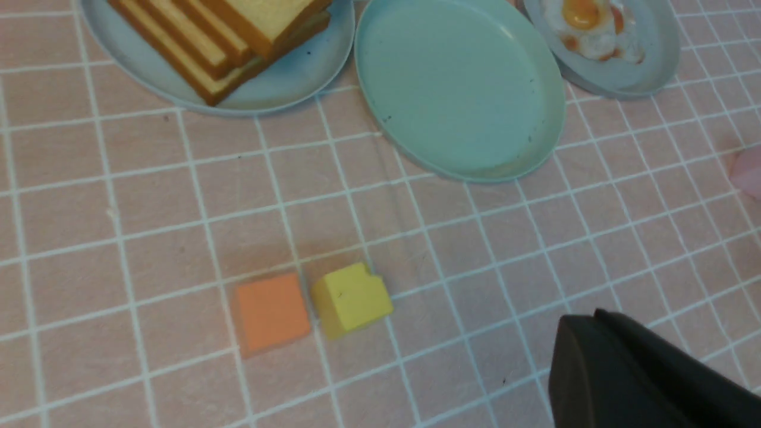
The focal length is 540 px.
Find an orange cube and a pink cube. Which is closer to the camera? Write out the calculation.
Orange cube: pixel (270, 318), depth ≈ 29.9 cm
Pink cube: pixel (746, 170), depth ≈ 51.4 cm
Depths: 29.9 < 51.4
Closer: orange cube
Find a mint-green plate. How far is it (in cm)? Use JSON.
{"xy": [461, 82], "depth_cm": 45.4}
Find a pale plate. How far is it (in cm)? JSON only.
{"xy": [305, 70], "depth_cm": 40.6}
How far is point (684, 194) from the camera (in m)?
0.499
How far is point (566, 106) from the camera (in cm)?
48.8
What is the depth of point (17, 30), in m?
0.347
